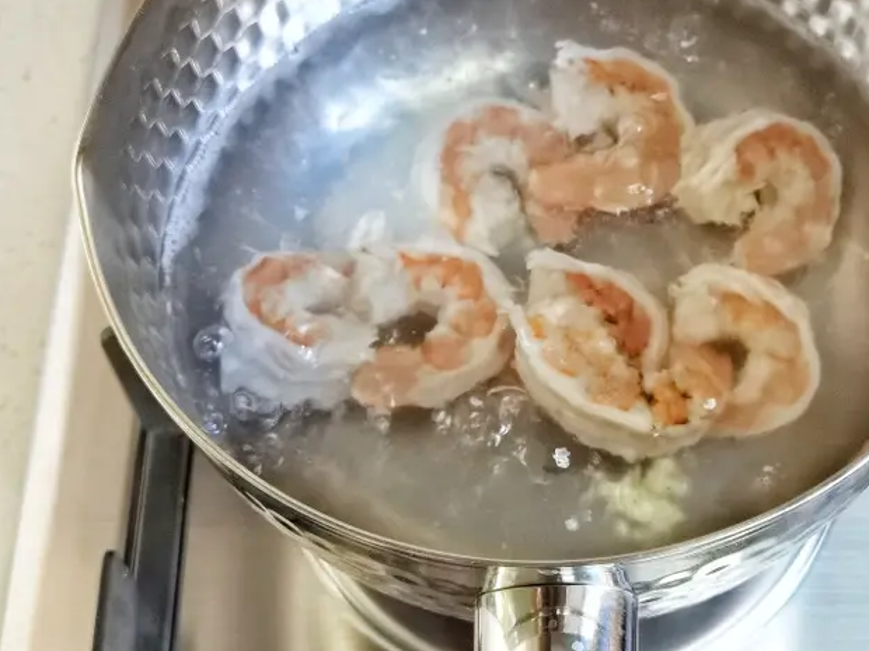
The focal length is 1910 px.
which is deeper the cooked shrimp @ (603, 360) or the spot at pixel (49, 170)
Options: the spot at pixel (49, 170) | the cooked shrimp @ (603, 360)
the spot at pixel (49, 170)
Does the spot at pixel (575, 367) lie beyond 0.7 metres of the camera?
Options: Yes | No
No
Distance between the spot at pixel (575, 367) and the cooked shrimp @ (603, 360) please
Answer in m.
0.007 metres
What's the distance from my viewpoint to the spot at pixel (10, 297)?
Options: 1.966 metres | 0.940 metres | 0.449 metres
0.449 metres
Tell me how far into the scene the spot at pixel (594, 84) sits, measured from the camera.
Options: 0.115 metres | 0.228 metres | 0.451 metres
0.451 metres
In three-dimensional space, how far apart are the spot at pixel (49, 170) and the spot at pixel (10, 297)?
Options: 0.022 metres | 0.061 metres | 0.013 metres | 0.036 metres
0.036 metres
